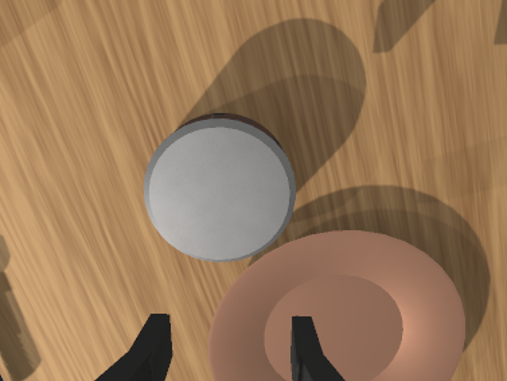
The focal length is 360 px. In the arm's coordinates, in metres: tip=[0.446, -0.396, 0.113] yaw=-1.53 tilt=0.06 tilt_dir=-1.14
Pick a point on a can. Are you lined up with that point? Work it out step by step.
Can: at (219, 187)
Where the gripper would land: (236, 245)
Error right in the image ≈ -0.008 m
Error up in the image ≈ 0.053 m
Image right, in the arm's axes = (cos(yaw), sin(yaw)) = (cos(-1.53), sin(-1.53)) = (0.041, -0.999)
Image up, in the arm's axes = (-sin(yaw), cos(yaw)) = (0.999, 0.041)
Move = error right × image right + error up × image up = -0.008 × (0.041, -0.999) + 0.053 × (0.999, 0.041) = (0.053, 0.010) m
Goal = tip + move = (0.446, -0.396) + (0.053, 0.010) = (0.499, -0.386) m
Distance to move = √(0.053² + 0.010²) = 0.054 m
Lined up (within 0.02 m)? 0.054 ≥ 0.02, so no
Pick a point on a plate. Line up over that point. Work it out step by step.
Plate: at (358, 322)
Where the gripper would land: (236, 245)
Error right in the image ≈ 0.089 m
Error up in the image ≈ -0.060 m
Image right, in the arm's axes = (cos(yaw), sin(yaw)) = (cos(-1.53), sin(-1.53)) = (0.041, -0.999)
Image up, in the arm's axes = (-sin(yaw), cos(yaw)) = (0.999, 0.041)
Move = error right × image right + error up × image up = 0.089 × (0.041, -0.999) + (-0.060) × (0.999, 0.041) = (-0.056, -0.091) m
Goal = tip + move = (0.446, -0.396) + (-0.056, -0.091) = (0.390, -0.487) m
Distance to move = √((-0.056)² + (-0.091)²) = 0.107 m
Already lined up (within 0.02 m)? 0.107 ≥ 0.02, so no
